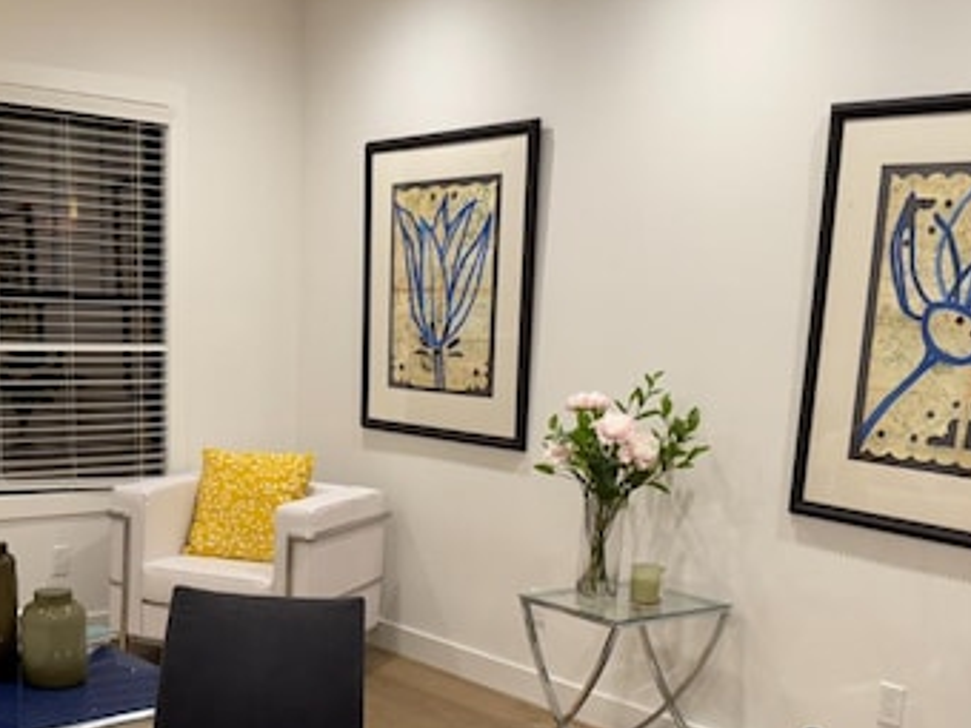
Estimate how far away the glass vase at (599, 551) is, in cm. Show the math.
Opposite edges: (596, 497), (588, 597)
Physical size ≈ 30.7 cm
Size in pixels = √((596 − 588)² + (597 − 497)²) = 100 px
Focal length ≈ 1250 px
Depth = focal length × physical size ÷ size in pixels = 1250 × 30.7 ÷ 100 = 383.8 cm
